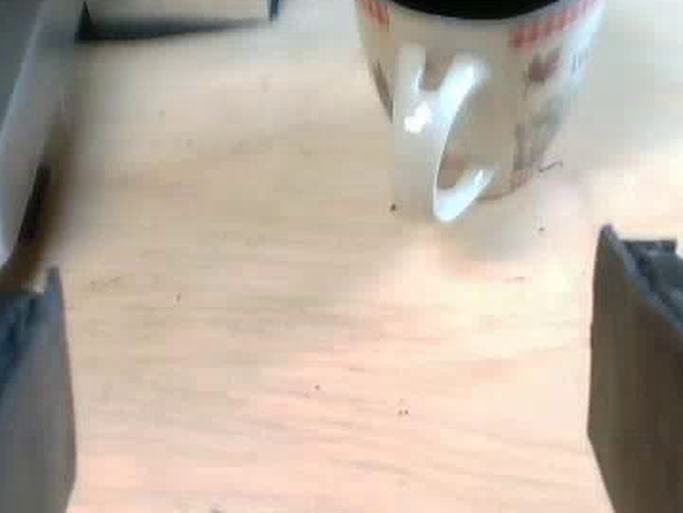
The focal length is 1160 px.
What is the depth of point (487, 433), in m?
0.35
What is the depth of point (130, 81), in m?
0.48
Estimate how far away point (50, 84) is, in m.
0.44
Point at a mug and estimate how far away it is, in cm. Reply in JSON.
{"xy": [479, 37], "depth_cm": 33.8}
